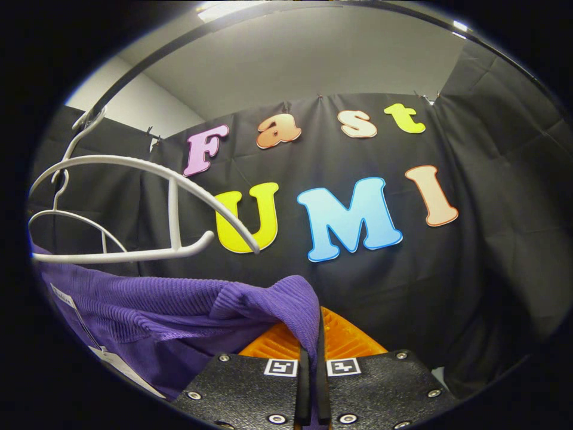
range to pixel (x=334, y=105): 0.835 m
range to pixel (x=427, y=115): 0.695 m
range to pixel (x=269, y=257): 0.677 m
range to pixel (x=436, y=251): 0.532 m
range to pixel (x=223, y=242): 0.733 m
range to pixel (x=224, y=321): 0.119 m
